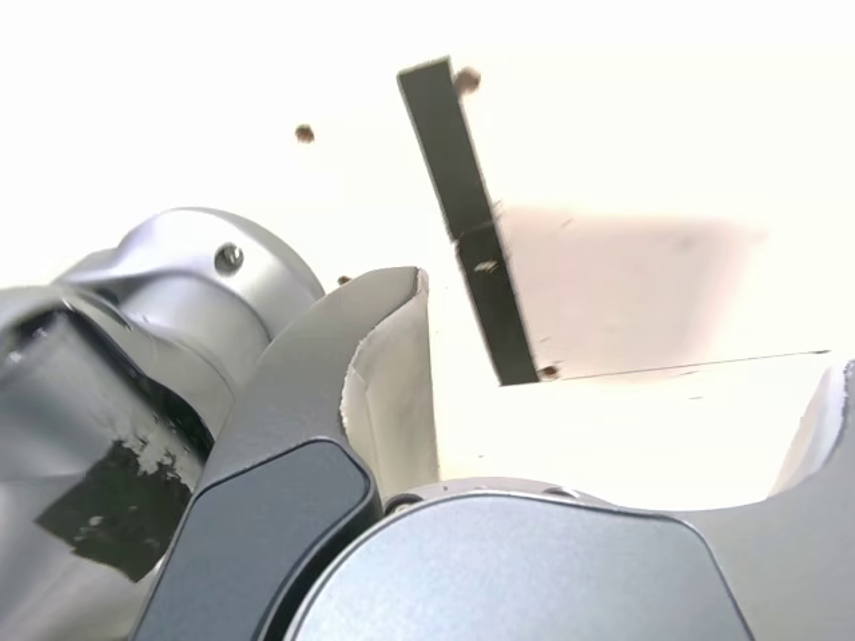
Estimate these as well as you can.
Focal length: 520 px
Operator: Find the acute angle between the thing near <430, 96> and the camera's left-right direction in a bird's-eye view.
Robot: 71 deg
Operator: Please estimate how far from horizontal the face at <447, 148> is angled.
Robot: 0 deg
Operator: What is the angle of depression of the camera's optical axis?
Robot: 52 deg
